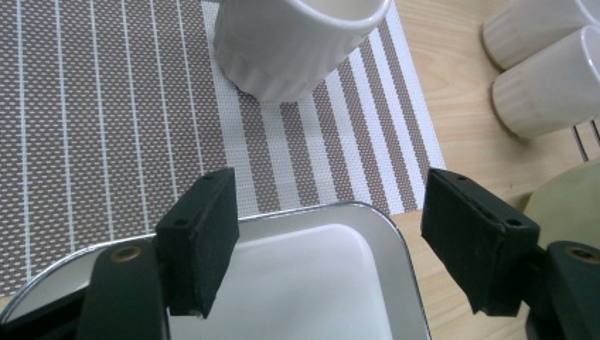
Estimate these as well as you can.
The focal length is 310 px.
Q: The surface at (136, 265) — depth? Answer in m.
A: 0.061 m
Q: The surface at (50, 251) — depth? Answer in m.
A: 0.113 m
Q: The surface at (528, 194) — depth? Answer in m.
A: 0.249 m
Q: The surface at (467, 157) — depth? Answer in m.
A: 0.228 m
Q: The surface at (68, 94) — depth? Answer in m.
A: 0.129 m
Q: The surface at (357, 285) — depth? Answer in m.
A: 0.158 m
